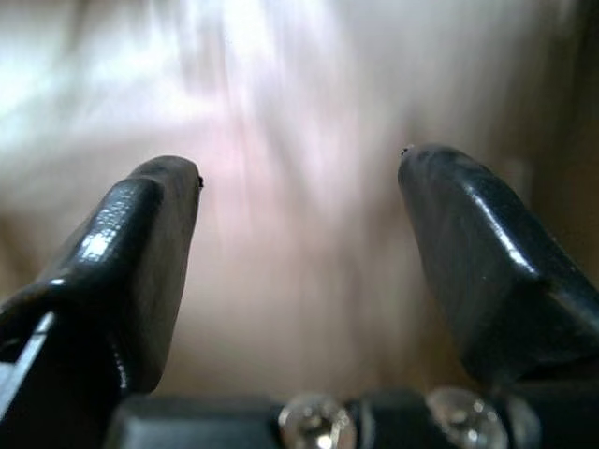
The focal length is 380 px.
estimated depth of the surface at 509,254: 59 mm.
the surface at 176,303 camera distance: 77 mm.
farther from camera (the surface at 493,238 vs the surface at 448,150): The surface at 448,150.
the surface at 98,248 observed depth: 57 mm.
